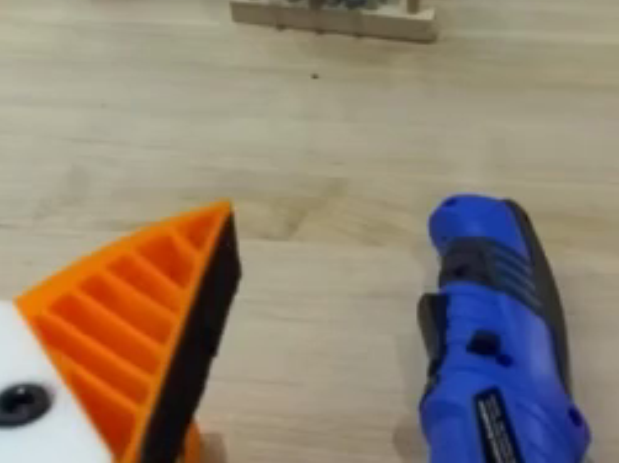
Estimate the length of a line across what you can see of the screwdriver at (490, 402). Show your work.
True span ~ 5.1 cm
Opposite edges: (420, 402), (573, 402)
Span in the image = 573 - 420 = 153 px
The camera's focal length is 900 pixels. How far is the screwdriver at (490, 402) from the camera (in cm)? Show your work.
Distance from the camera = focal length * true span / span in the image = 900 * 5.1 / 153 = 30.0 cm
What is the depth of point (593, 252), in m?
0.404
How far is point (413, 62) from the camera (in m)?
0.526
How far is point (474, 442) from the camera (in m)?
0.280
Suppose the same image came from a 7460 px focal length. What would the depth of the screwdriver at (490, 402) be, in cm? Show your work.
Distance from the camera = focal length * true span / span in the image = 7460 * 5.1 / 153 = 248.7 cm
